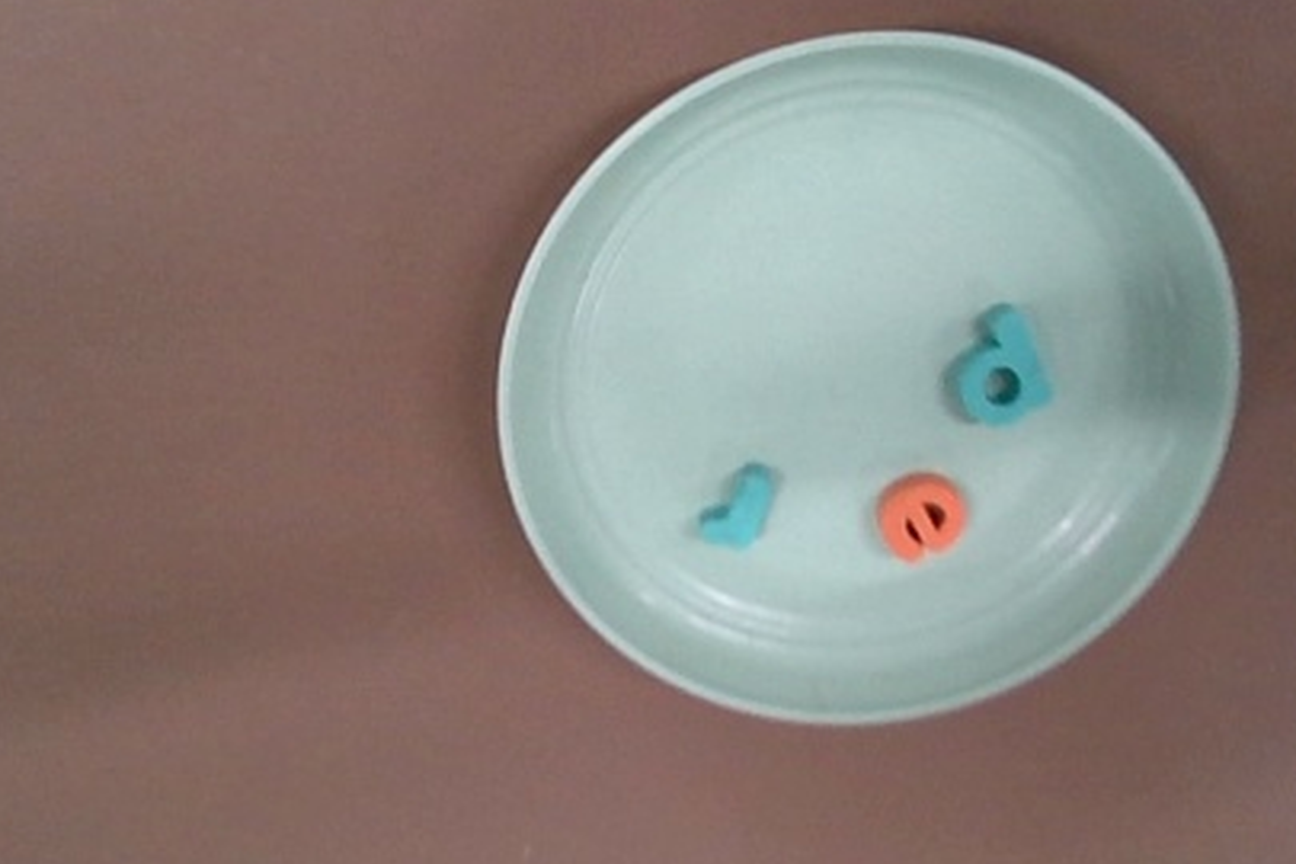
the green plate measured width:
7.7 inches.
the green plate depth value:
13.0 inches.
